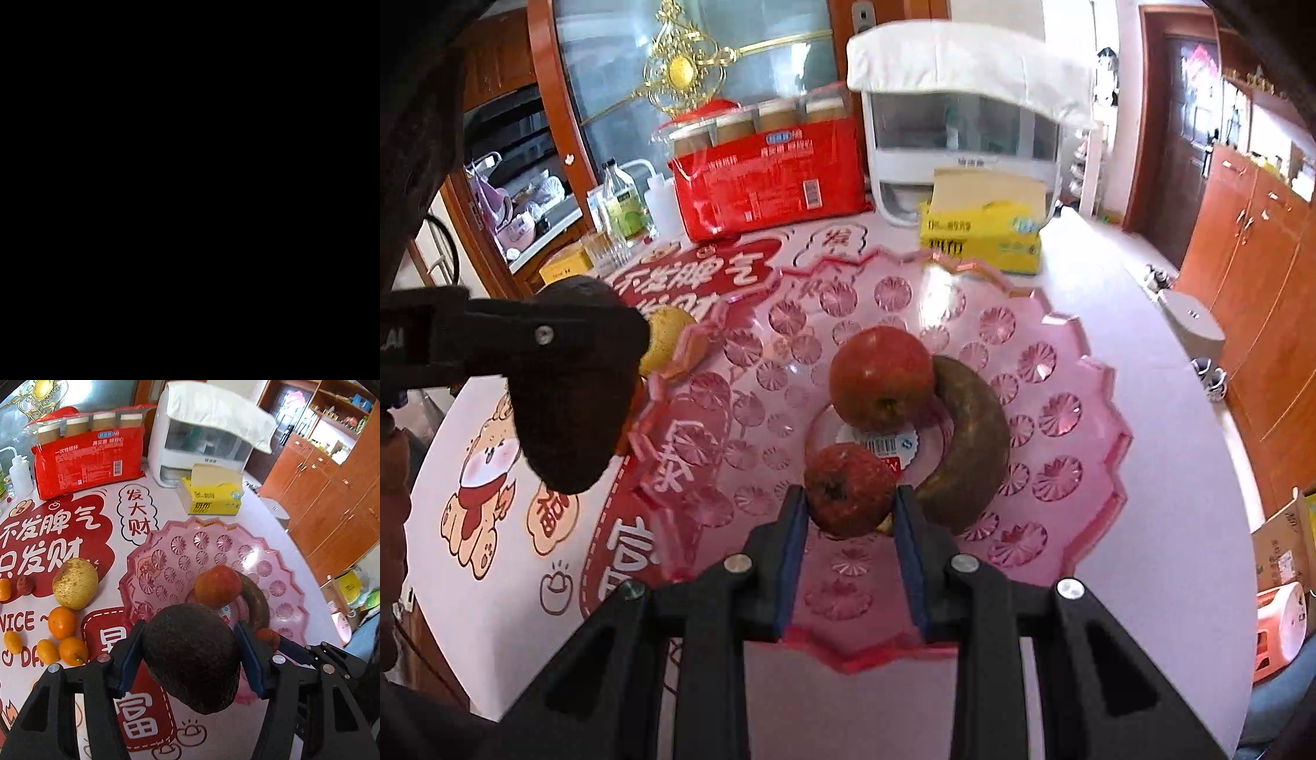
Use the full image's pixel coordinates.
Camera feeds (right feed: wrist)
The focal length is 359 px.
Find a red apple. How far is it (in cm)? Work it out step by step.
Pixel: (879, 378)
Edges: (828, 383), (935, 376)
Apparent size = √((935 − 828)² + (383 − 376)²) = 107 px
True size ≈ 6.4 cm
Depth = focal length × true size ÷ apparent size = 359 × 6.4 ÷ 107 = 21.5 cm
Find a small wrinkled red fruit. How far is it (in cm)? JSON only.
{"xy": [847, 489], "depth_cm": 10.9}
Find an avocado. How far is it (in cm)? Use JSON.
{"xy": [568, 433], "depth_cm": 8.8}
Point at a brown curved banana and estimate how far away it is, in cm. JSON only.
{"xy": [971, 433], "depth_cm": 18.3}
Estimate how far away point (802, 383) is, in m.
0.26
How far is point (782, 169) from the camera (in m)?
0.42
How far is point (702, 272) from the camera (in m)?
0.44
